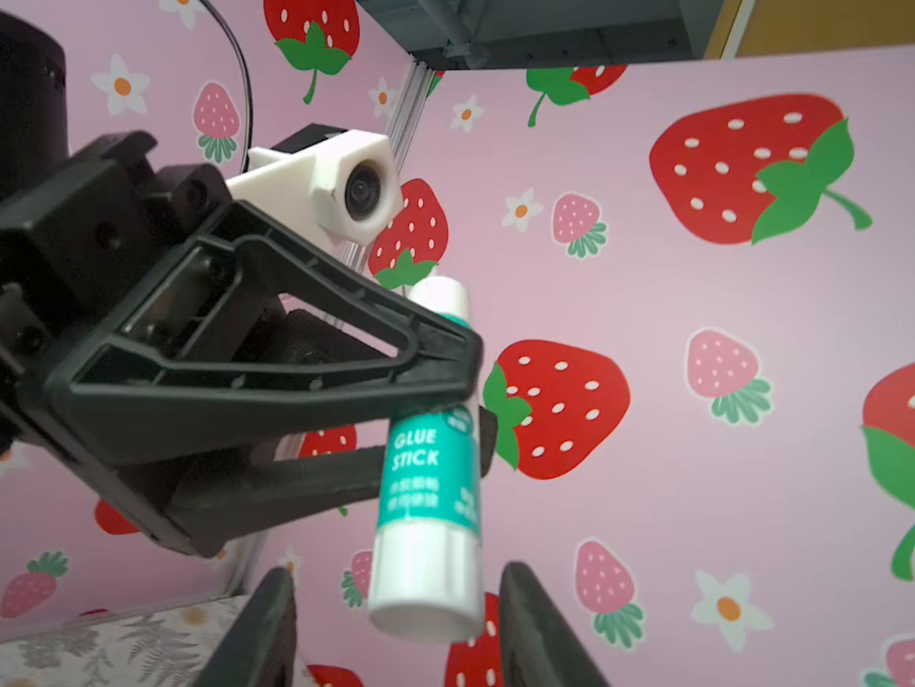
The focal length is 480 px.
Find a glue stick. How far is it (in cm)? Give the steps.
Position in the image: (428, 540)
Edges: (379, 520), (480, 520)
Size in pixels = 480 - 379 = 101 px
True size ≈ 1.8 cm
Distance = focal length × true size / size in pixels = 480 × 1.8 / 101 = 8.6 cm
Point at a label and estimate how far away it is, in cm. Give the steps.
Position in the image: (428, 487)
Edges: (384, 468), (478, 468)
Size in pixels = 478 - 384 = 94 px
True size ≈ 1.8 cm
Distance = focal length × true size / size in pixels = 480 × 1.8 / 94 = 9.2 cm
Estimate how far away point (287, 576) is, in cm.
9.1
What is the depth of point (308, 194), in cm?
17.6
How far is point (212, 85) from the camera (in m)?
0.66
